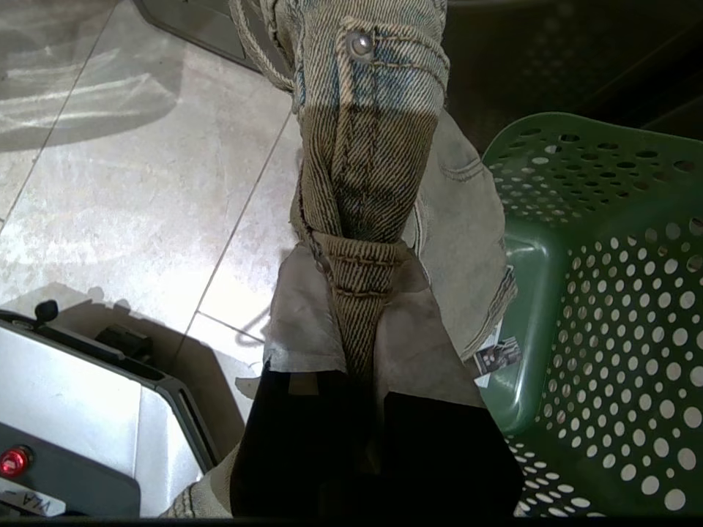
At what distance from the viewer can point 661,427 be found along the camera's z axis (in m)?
0.498

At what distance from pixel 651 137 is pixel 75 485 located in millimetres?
643

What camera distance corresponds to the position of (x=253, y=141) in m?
0.728

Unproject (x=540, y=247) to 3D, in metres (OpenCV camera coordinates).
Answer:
(0.281, -0.024, 0.730)

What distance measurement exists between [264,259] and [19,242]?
0.386 metres

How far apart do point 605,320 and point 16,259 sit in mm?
845

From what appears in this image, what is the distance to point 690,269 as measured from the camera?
51.4 centimetres

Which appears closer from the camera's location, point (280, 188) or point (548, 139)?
point (548, 139)

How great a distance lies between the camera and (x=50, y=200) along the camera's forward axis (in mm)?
694

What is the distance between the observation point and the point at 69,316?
68.8 centimetres

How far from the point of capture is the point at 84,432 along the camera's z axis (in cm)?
44.6

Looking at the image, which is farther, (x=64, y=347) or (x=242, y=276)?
(x=242, y=276)

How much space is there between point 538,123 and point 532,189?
170 mm

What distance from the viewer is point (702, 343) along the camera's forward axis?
478 mm

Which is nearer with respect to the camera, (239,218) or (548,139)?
(548,139)

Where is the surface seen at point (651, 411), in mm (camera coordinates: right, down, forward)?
(311, 154, 515)

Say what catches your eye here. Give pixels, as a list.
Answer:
- clothes [371,184]

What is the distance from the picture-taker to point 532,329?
2.400 feet
